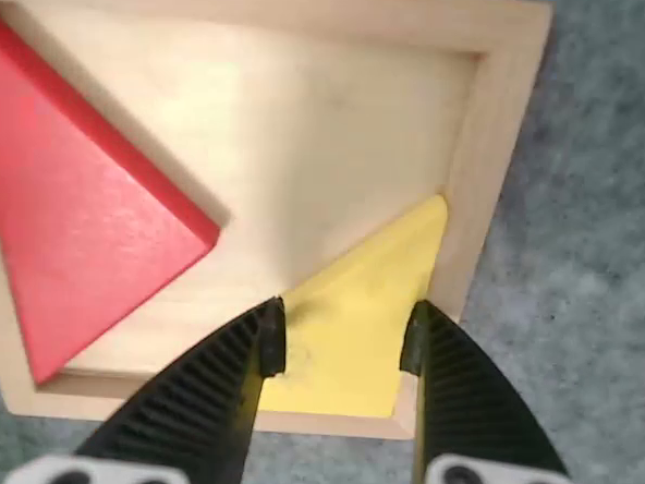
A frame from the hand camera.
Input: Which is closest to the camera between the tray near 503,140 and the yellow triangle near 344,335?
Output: That's the tray.
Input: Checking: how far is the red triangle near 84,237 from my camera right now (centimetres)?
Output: Estimated at 12.0 cm.
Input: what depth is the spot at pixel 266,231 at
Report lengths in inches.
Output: About 4.9 in.
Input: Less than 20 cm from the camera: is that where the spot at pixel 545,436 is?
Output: yep
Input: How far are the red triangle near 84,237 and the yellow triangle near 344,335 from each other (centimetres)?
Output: My estimate is 7.1 cm.
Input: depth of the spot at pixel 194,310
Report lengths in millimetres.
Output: The spot at pixel 194,310 sits about 135 mm away.
